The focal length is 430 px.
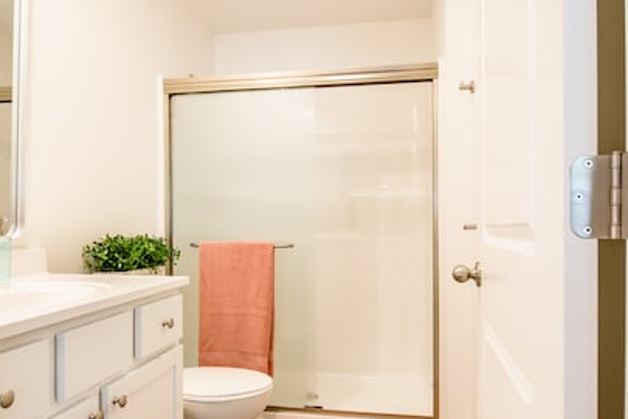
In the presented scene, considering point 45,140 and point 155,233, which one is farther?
point 155,233

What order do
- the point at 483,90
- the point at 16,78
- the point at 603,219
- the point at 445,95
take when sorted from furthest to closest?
1. the point at 445,95
2. the point at 16,78
3. the point at 483,90
4. the point at 603,219

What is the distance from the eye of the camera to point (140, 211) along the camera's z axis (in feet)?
7.04

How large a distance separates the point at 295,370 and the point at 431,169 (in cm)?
131

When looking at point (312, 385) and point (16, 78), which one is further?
point (312, 385)

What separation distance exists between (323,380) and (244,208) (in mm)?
1094

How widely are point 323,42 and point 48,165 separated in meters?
2.08

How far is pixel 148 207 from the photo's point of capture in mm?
2237

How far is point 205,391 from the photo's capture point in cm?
162

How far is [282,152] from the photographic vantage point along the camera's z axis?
7.76ft

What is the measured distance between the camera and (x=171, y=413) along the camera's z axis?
124cm

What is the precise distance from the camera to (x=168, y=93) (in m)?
2.35

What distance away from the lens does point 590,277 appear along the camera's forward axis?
44 cm

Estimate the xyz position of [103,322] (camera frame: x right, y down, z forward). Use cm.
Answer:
(-49, 26, 96)

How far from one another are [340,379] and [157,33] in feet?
7.23

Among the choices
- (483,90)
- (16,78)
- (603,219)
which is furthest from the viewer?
(16,78)

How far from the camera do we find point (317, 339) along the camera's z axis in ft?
7.95

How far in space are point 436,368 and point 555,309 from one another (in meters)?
1.81

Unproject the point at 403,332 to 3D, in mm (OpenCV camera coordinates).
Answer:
(533, 740, 2534)

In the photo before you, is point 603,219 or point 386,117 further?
point 386,117

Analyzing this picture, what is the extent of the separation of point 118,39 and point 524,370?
6.72ft

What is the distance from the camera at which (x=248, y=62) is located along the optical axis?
3.11 metres

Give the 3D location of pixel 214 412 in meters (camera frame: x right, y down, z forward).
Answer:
(-0.38, 0.77, 1.58)
